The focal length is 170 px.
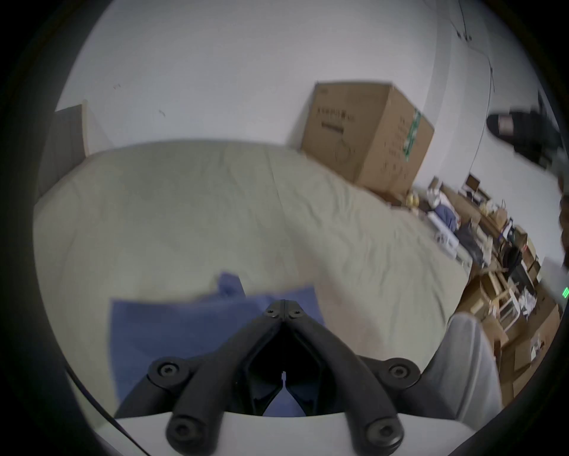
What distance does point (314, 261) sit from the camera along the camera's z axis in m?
0.282

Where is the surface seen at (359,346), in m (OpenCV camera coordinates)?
(0.101, 0.159, 0.176)

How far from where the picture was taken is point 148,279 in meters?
0.174

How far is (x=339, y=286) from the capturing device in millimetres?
252

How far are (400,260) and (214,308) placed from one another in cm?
40.5

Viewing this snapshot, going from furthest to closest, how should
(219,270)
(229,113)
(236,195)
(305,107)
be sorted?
(305,107) → (229,113) → (236,195) → (219,270)

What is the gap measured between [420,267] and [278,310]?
1.455 ft

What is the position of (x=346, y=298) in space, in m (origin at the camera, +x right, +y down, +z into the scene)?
(0.096, 0.108, 0.236)

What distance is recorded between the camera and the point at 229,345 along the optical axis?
60 millimetres

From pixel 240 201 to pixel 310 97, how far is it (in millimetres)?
1015

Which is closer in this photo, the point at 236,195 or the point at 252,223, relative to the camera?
the point at 252,223

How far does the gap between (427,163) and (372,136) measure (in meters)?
1.524

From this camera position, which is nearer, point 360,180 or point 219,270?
point 219,270

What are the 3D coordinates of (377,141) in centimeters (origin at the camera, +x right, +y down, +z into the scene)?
(39.1, -36.8, 58.3)

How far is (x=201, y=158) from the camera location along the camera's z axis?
0.540 meters

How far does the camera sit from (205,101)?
2.328 feet

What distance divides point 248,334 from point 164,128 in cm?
112.6

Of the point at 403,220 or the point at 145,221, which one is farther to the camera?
the point at 403,220

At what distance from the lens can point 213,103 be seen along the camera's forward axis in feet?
2.405

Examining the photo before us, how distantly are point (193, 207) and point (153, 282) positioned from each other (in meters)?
0.179

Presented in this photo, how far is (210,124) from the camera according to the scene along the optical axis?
80.9cm

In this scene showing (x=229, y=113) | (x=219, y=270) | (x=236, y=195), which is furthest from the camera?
(x=229, y=113)

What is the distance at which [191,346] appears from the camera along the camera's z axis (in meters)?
0.131
